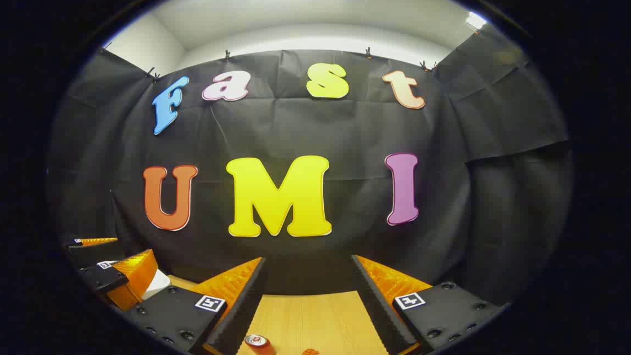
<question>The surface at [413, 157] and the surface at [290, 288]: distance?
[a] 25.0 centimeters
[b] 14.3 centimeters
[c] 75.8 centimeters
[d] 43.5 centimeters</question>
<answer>c</answer>
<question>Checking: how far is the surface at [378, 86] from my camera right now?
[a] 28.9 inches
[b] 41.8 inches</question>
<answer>a</answer>
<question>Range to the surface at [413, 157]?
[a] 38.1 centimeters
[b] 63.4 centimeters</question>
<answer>b</answer>
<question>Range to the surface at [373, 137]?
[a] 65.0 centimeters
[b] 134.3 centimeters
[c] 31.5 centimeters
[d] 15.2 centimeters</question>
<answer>a</answer>
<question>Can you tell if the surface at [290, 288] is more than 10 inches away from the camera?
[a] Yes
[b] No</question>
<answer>a</answer>
